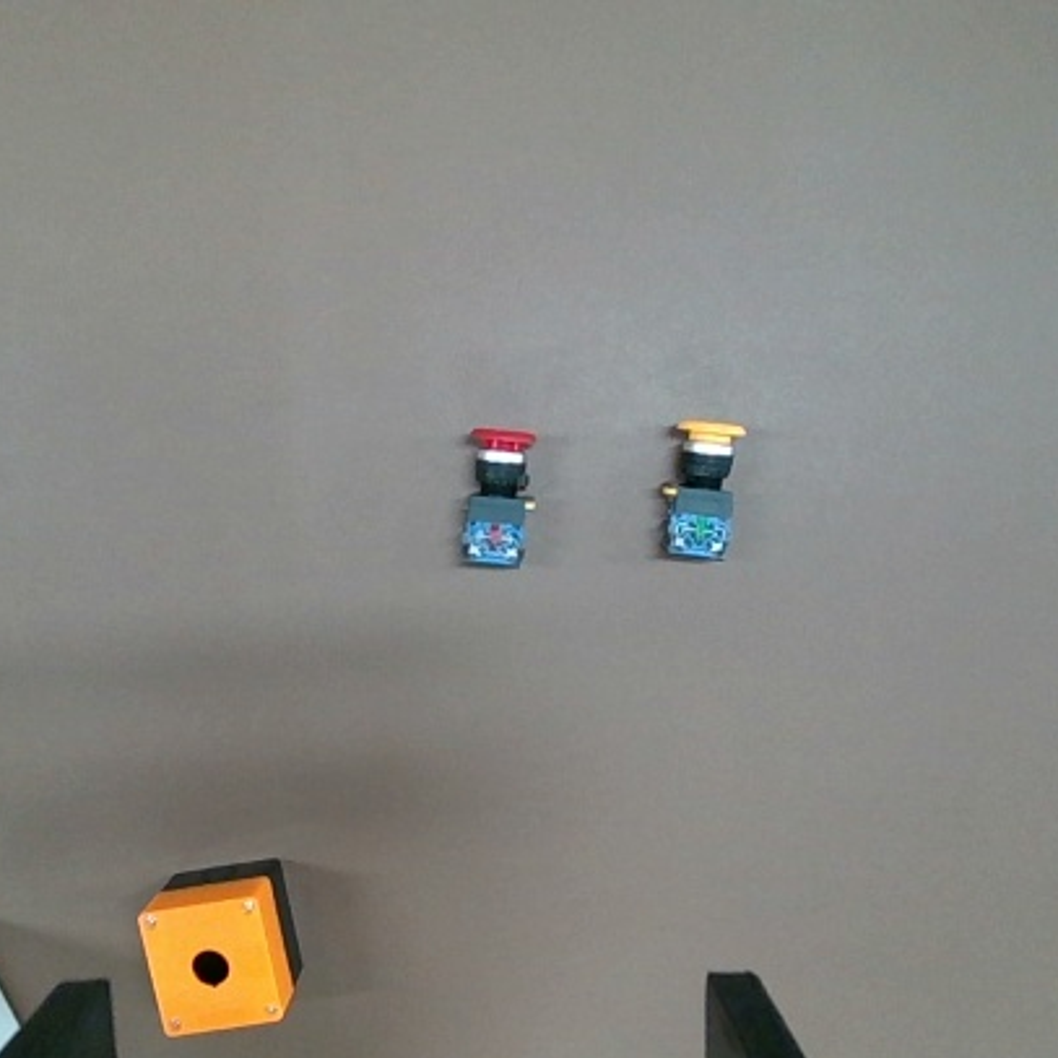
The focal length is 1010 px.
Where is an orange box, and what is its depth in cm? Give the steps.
Position in the image: (219, 937)
Edge pixels: (208, 869), (233, 1028)
Apparent span = sqrt((233 - 208)^2 + (1028 - 869)^2) = 161 px
Physical span ≈ 9.5 cm
Distance from the camera = focal length * physical span / apparent span = 1010 * 9.5 / 161 = 59.6 cm
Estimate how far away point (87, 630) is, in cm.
61.8
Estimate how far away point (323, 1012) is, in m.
0.65
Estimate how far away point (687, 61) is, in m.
0.56
